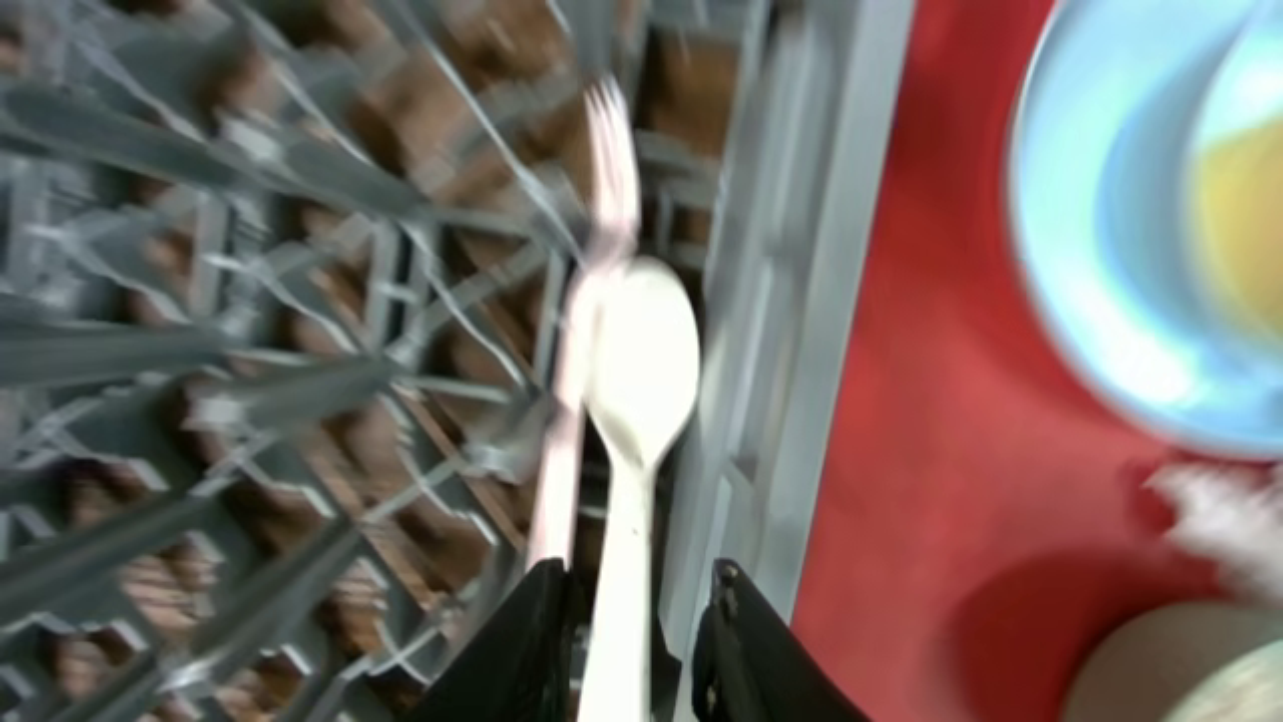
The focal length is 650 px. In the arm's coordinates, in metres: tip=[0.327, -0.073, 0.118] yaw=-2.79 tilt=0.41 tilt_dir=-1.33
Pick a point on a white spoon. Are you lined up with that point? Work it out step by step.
White spoon: at (644, 384)
Where the gripper would land: (624, 466)
Offset right in the image ≈ 0.005 m
Offset up in the image ≈ 0.024 m
Image right, in the arm's axes = (cos(yaw), sin(yaw)) = (cos(-2.79), sin(-2.79)) = (-0.939, -0.344)
Image up, in the arm's axes = (-sin(yaw), cos(yaw)) = (0.344, -0.939)
Move = offset right × image right + offset up × image up = 0.005 × (-0.939, -0.344) + 0.024 × (0.344, -0.939) = (0.004, -0.024) m
Target = tip + move = (0.327, -0.073) + (0.004, -0.024) = (0.331, -0.097) m
Distance to move = √(0.004² + (-0.024)²) = 0.024 m
Lined up (within 0.02 m)? 0.024 ≥ 0.02, so no
